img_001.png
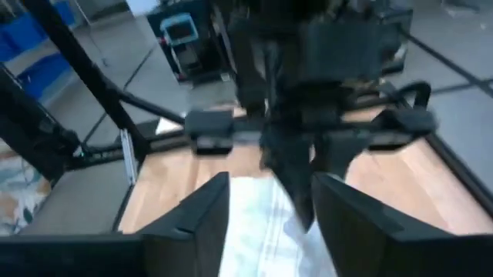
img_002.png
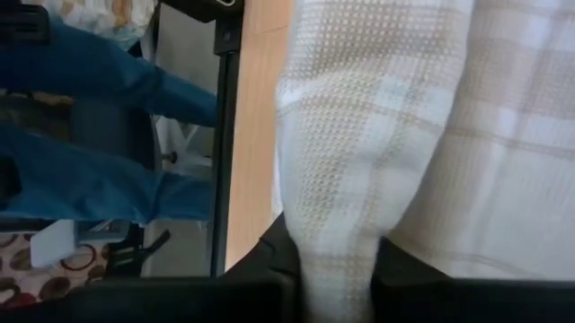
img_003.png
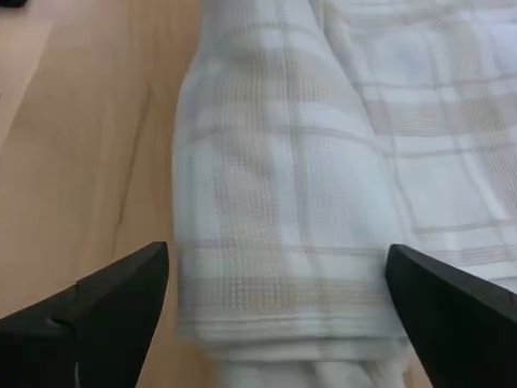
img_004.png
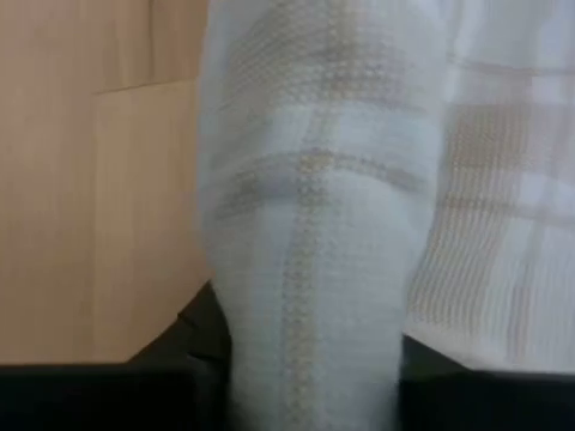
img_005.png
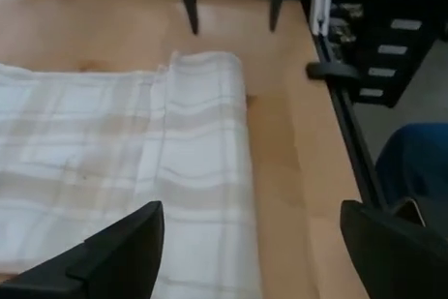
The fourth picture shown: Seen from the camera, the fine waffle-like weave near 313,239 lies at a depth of 0.069 metres.
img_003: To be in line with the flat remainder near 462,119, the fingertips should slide 0.102 metres to the right.
